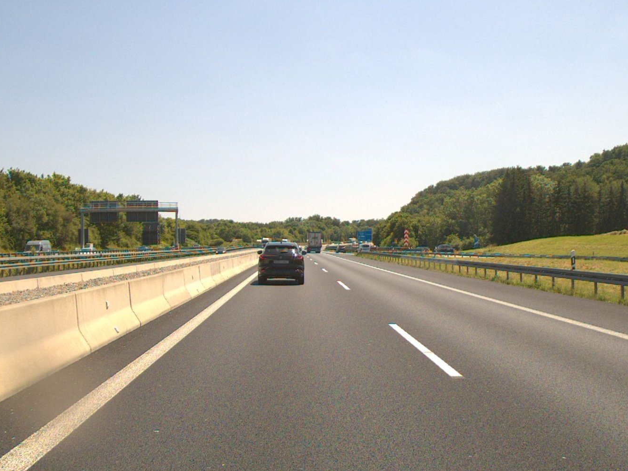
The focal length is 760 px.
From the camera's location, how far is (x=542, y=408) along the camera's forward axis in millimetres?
7187

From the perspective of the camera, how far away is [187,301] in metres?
19.8

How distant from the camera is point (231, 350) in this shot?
11.0 meters

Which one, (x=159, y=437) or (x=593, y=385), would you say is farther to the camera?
(x=593, y=385)

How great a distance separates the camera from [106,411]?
6868mm

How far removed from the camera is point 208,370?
9275mm

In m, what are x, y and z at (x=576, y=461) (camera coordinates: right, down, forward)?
(1.87, 1.53, 5.42)

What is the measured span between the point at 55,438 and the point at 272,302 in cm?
1364

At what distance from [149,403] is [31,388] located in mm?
1610

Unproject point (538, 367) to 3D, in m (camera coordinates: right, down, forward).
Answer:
(2.83, 1.58, 9.63)

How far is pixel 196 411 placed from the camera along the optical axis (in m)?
6.99

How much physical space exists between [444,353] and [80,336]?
16.7 ft

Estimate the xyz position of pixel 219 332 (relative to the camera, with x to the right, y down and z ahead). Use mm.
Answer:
(-1630, 1597, 13178)

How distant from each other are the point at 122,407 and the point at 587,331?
9.41 meters

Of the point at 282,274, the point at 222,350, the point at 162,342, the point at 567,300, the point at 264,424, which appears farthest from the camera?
the point at 282,274

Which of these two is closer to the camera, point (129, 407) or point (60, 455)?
point (60, 455)

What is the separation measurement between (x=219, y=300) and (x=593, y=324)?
954 centimetres

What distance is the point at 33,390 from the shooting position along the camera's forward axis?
781 cm

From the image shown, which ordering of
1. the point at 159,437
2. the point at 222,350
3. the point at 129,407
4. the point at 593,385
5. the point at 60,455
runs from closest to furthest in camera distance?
the point at 60,455
the point at 159,437
the point at 129,407
the point at 593,385
the point at 222,350

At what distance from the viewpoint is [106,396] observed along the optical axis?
762 cm

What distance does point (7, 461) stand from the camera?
530cm

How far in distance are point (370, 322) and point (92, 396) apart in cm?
811

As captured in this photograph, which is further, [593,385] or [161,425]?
[593,385]
